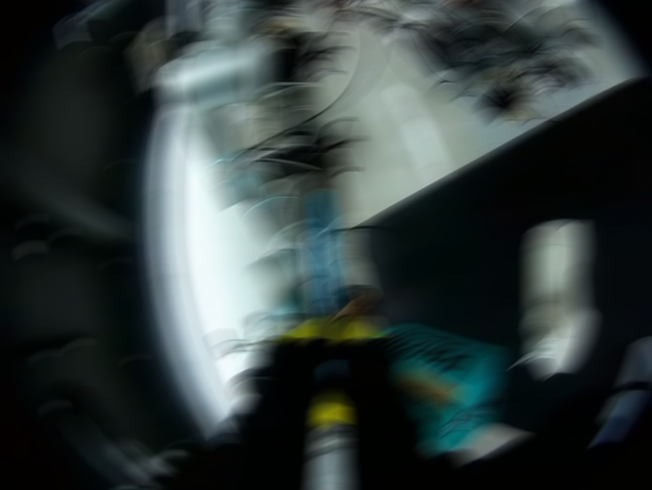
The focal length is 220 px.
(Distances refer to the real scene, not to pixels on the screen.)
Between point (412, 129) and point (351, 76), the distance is 1.16 metres.
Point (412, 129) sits 1.37 metres from the camera.
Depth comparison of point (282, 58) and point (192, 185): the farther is point (192, 185).
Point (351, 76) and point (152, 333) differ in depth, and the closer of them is point (351, 76).
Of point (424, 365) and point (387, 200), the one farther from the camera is point (387, 200).
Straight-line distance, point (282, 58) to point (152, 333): 4.01 metres.
